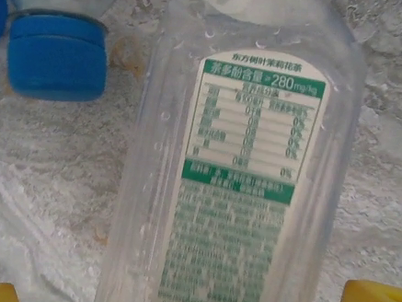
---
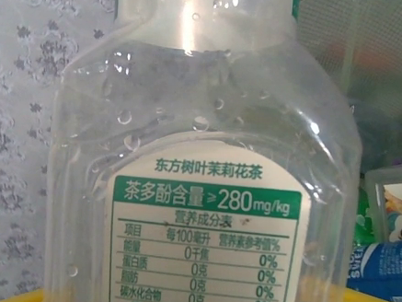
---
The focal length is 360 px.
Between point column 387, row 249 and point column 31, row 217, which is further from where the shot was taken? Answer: point column 31, row 217
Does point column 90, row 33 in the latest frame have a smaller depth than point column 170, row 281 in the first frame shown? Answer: nope
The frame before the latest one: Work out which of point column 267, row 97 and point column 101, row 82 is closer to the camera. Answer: point column 267, row 97
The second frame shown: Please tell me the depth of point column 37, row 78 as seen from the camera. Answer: about 40.8 centimeters
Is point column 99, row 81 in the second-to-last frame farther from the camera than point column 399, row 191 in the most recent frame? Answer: nope
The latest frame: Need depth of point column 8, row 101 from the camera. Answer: about 40.0 centimeters
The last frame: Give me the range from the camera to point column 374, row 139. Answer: about 35.1 centimeters
